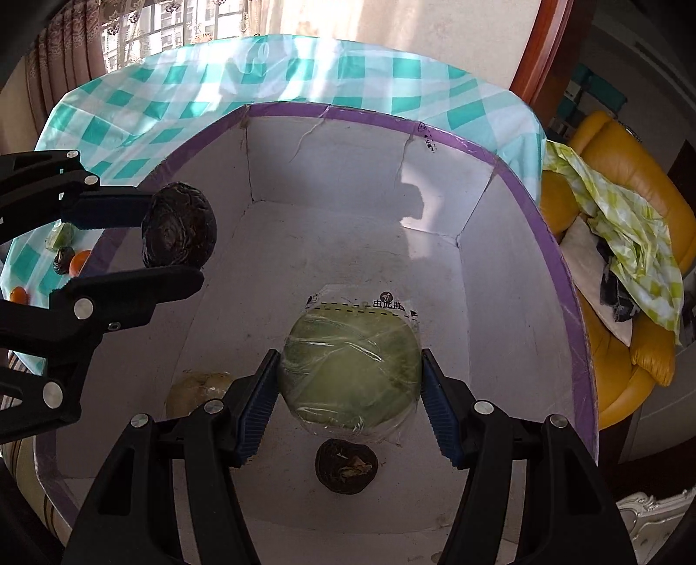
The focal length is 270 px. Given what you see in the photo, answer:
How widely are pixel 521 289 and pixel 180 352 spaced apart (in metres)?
0.26

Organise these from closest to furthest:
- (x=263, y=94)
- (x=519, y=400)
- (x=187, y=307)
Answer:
(x=519, y=400)
(x=187, y=307)
(x=263, y=94)

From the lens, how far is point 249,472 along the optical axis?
5.63 inches

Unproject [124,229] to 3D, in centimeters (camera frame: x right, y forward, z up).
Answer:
(-12.4, 10.6, 3.2)

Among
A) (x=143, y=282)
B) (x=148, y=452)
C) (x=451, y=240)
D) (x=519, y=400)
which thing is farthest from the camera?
(x=451, y=240)

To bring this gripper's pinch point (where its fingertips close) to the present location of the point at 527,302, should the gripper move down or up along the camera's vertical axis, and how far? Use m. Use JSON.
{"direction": "up", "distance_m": 0.027}

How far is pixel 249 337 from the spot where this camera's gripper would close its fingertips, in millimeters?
104

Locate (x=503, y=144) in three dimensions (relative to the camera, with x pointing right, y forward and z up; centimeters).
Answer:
(17.6, 23.8, 16.6)

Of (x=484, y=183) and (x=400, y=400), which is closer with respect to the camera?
(x=400, y=400)

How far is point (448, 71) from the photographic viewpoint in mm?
379

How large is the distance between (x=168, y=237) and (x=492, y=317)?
221mm

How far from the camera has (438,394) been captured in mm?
86

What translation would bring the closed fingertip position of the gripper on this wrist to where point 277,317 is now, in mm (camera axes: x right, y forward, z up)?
(-59, 81, 13)

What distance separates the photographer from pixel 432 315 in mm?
231

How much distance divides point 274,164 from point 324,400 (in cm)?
22.8

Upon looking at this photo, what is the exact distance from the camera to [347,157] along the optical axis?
234mm

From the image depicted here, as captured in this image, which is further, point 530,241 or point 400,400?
point 530,241

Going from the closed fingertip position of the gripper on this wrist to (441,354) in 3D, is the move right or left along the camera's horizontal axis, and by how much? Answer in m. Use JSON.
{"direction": "right", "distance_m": 0.076}

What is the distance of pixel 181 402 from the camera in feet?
0.43

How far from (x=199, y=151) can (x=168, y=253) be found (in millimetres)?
121

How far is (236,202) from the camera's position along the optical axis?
0.24m

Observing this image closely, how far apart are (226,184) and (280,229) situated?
0.07 m

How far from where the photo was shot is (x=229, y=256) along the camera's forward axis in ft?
0.77

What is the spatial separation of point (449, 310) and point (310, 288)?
0.419 feet

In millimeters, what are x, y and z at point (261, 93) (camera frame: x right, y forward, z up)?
(-191, 442, 421)

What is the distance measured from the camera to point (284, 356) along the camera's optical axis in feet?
0.36

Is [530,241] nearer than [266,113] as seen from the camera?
Yes
